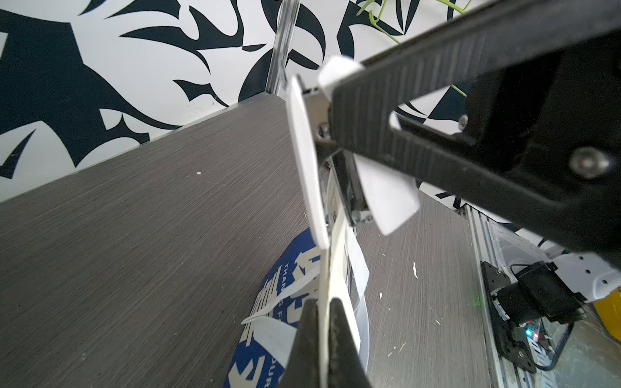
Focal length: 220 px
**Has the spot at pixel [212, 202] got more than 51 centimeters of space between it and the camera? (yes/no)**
no

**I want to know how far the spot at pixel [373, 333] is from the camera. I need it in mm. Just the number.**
347

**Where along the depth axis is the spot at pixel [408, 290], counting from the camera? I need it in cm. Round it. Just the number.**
42

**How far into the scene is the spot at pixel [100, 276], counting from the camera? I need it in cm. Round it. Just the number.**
28

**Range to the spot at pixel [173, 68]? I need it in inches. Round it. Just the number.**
16

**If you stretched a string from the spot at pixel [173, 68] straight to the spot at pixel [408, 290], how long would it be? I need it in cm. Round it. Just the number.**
58

